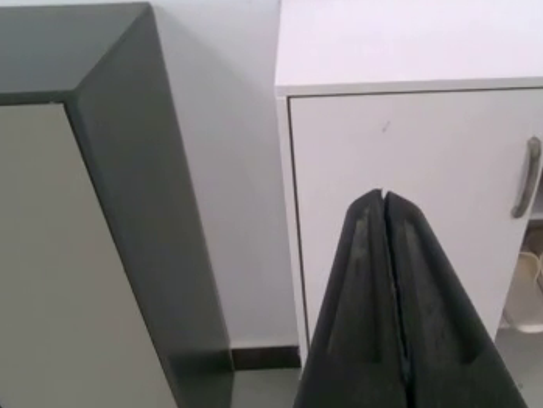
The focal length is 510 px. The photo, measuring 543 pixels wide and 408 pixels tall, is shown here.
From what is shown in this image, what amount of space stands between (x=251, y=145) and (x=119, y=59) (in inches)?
11.22

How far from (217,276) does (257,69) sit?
43.0cm

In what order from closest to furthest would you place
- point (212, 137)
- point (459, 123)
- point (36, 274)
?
point (459, 123)
point (36, 274)
point (212, 137)

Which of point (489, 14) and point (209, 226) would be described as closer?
point (489, 14)

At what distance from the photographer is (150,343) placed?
692mm

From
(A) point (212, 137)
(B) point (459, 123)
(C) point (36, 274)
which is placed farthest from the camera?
(A) point (212, 137)

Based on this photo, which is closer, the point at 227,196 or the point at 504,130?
the point at 504,130

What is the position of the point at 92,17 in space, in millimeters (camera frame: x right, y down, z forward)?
(-217, -228, 672)

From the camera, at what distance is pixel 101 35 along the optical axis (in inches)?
24.40

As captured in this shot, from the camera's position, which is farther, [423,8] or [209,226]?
[209,226]

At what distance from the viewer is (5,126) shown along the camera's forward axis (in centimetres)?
51.7

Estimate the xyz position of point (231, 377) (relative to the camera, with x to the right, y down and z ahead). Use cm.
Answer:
(-8.9, 38.7, 112.6)

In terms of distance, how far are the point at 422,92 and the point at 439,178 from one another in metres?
0.100

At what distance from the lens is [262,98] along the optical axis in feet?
2.613

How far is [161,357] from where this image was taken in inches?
28.04

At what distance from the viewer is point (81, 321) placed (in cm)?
67.0

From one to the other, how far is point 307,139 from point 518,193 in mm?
244

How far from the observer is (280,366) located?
45.14 inches

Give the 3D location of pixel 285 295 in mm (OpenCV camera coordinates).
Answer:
(29, 186, 1026)

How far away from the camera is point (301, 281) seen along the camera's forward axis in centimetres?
64.6

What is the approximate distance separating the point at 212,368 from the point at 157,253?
0.356 m

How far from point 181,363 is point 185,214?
9.23 inches

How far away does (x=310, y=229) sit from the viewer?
57.8 centimetres
